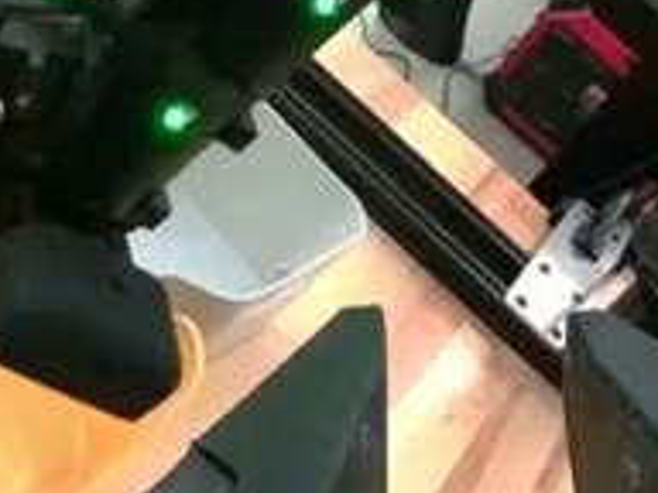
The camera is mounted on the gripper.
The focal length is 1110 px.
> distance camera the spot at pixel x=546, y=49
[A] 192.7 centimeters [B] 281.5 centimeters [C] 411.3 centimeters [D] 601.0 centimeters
[B] 281.5 centimeters
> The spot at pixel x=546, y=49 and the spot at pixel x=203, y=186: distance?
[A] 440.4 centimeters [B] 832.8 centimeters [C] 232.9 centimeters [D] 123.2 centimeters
[C] 232.9 centimeters
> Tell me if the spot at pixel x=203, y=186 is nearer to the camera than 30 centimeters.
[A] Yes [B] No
[B] No
